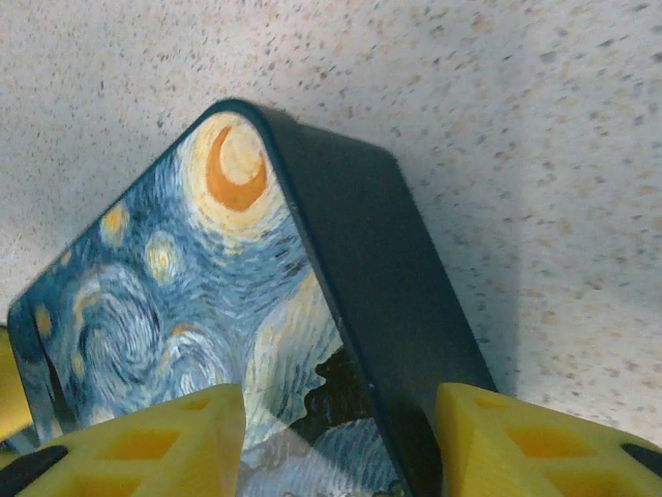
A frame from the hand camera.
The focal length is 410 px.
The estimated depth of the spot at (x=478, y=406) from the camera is 8 cm.
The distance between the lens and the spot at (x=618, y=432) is 7 cm.
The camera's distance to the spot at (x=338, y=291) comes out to 8 cm.
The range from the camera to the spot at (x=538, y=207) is 13 cm.
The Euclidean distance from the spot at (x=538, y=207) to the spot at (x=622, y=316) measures 4 cm.
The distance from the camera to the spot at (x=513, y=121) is 13 cm.
